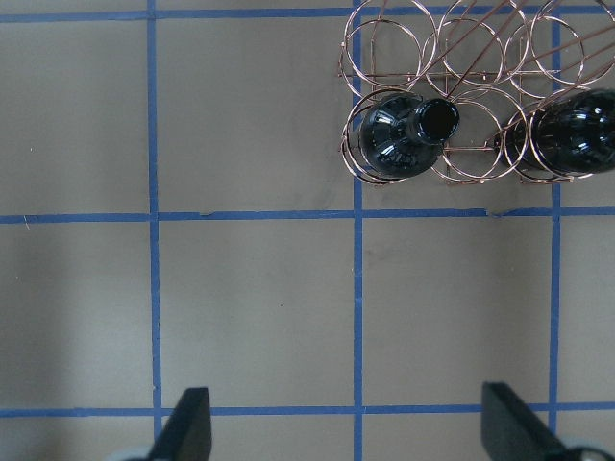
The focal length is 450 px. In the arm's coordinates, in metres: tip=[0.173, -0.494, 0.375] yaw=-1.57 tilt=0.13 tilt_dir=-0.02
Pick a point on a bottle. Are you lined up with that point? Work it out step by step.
Bottle: at (405, 154)
Going straight down, the gripper lands at: (320, 285)
Error right in the image ≈ 0.065 m
Error up in the image ≈ 0.120 m
Image right, in the arm's axes = (cos(yaw), sin(yaw)) = (cos(-1.57), sin(-1.57)) = (0.001, -1.000)
Image up, in the arm's axes = (-sin(yaw), cos(yaw)) = (1.000, 0.001)
Move = error right × image right + error up × image up = 0.065 × (0.001, -1.000) + 0.120 × (1.000, 0.001) = (0.120, -0.065) m
New position = tip + move = (0.173, -0.494) + (0.120, -0.065) = (0.293, -0.559) m
Length of the move = √(0.120² + (-0.065)²) = 0.136 m
Lined up (within 0.02 m)? 0.136 ≥ 0.02, so no
